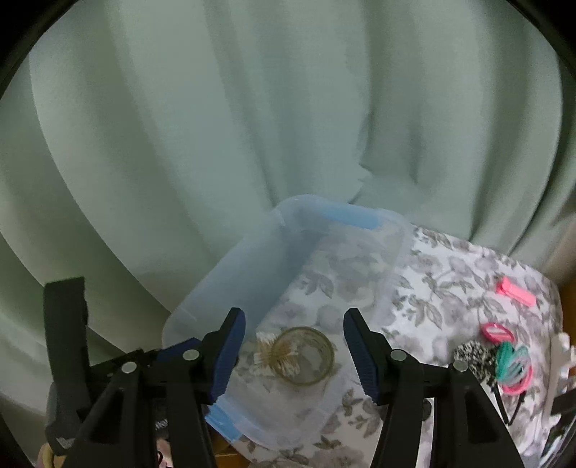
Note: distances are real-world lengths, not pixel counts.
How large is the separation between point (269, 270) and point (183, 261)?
0.136m

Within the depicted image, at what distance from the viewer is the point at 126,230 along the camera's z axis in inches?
8.06

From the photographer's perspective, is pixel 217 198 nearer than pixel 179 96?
No

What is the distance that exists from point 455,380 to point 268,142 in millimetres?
447

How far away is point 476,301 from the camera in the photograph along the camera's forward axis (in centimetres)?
29.9

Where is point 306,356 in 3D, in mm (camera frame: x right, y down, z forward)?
(22, 165, 326)

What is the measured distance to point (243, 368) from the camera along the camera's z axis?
332 mm

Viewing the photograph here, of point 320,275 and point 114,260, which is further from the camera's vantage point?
point 320,275

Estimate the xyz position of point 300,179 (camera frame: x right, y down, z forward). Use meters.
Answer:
(0.018, -0.157, 0.452)

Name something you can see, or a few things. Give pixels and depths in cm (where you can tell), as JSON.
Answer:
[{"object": "pink clip", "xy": [515, 292]}, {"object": "black-and-white scrunchie", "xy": [472, 355]}, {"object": "flower-printed cover", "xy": [468, 288], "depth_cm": 32.3}]

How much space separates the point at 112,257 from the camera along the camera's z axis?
0.246 metres

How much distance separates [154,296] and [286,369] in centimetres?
22.3

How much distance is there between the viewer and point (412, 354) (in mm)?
283

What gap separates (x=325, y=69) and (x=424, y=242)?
0.403m

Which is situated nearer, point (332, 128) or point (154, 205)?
point (154, 205)

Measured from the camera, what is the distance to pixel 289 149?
40.6 centimetres

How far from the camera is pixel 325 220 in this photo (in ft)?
1.143

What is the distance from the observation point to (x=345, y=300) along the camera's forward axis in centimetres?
38.6
